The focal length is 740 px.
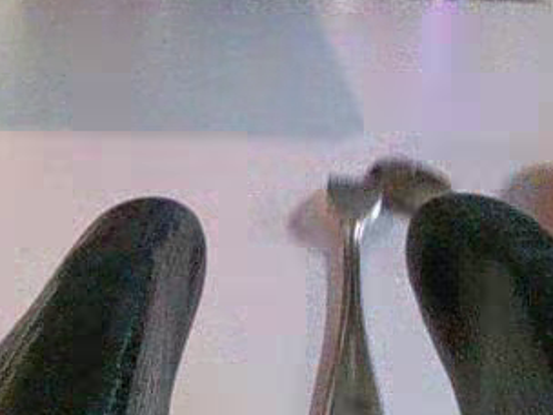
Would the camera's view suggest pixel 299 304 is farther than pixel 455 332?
Yes

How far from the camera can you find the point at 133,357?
0.217 ft

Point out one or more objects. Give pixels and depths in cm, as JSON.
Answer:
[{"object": "fork", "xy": [350, 315], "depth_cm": 28.4}]

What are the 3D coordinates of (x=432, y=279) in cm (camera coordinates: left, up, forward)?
(-2.0, -0.9, 9.6)

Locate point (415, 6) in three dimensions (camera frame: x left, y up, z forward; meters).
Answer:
(-0.147, 0.213, 0.781)

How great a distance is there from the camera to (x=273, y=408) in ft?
0.789

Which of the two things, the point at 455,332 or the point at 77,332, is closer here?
the point at 77,332

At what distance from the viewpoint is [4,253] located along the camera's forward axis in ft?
1.026

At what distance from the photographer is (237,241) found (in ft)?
1.083

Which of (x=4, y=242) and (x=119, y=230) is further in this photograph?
(x=4, y=242)

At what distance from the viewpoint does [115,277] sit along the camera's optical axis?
0.248 ft

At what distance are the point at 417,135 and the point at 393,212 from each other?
10.1cm

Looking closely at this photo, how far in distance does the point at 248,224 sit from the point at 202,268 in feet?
0.769

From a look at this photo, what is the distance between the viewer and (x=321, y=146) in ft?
1.392

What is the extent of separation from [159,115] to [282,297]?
20.8 centimetres

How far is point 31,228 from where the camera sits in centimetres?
33.4

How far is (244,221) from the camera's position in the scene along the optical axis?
0.345m
